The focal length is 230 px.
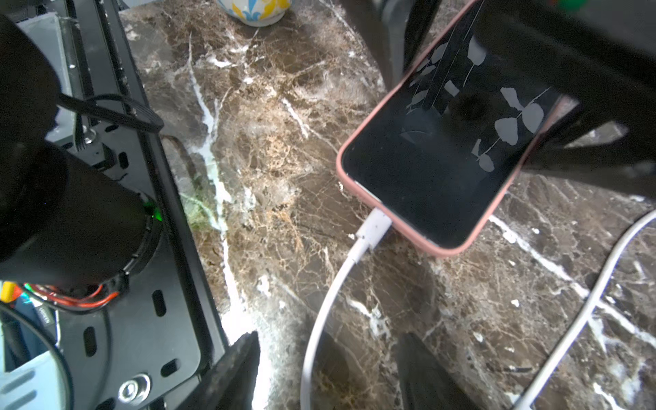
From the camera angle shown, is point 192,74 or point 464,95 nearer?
point 464,95

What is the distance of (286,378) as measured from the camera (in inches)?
5.22

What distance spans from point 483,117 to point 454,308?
0.11m

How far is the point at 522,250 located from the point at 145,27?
0.40 metres

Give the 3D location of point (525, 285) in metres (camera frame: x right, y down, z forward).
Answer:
(0.132, 0.046, 0.150)

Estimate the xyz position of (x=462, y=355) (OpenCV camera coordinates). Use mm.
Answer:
(82, 81, 136)

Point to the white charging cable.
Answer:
(330, 301)

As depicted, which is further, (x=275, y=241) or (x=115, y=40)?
(x=115, y=40)

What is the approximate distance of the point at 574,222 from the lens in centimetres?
16.5

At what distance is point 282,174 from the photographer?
179 millimetres

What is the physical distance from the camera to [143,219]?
0.490 feet

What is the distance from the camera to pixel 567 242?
160 millimetres

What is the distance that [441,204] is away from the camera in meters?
0.10

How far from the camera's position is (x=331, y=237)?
16.2cm

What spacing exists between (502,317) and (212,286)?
7.31 inches

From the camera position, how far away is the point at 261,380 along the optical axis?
0.13 m

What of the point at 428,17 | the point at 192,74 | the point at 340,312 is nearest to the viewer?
the point at 428,17

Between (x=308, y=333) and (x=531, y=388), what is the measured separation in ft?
0.43
